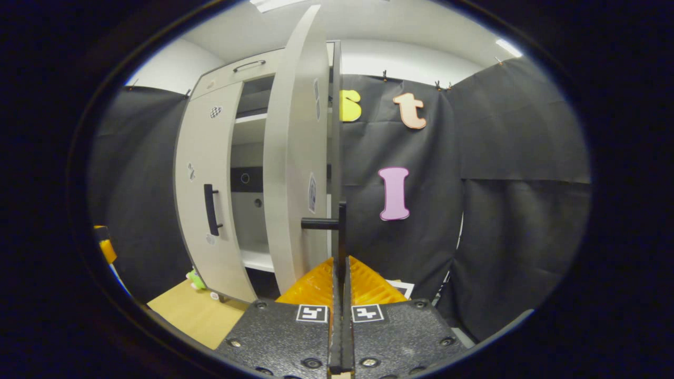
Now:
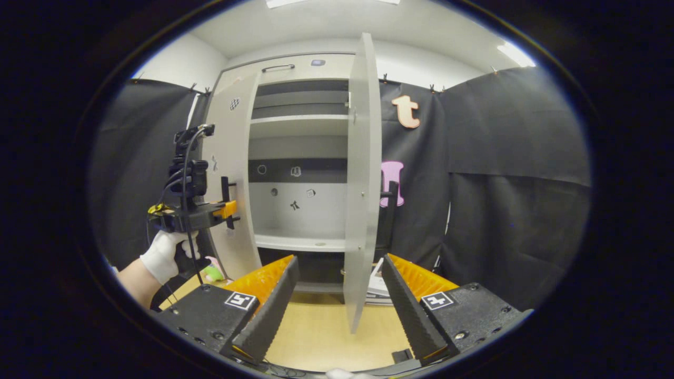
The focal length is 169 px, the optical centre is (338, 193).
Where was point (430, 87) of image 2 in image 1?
[436, 84]
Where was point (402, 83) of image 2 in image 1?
[404, 80]
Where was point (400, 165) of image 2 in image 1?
[405, 172]
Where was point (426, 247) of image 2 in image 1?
[435, 262]
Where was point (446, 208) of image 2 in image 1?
[459, 219]
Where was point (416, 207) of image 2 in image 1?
[423, 219]
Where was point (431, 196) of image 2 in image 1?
[441, 206]
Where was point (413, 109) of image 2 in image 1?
[417, 108]
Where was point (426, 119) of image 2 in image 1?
[433, 119]
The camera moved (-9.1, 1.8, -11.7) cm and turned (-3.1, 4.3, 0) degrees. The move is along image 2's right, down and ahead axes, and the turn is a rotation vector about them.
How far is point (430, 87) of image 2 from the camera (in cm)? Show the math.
Match in image 1: (436, 84)
Lens distortion: too large to triangulate
Estimated depth ≈ 90.1 cm
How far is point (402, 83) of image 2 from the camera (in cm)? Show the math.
Match in image 1: (404, 80)
Lens distortion: too large to triangulate
Estimated depth ≈ 90.4 cm
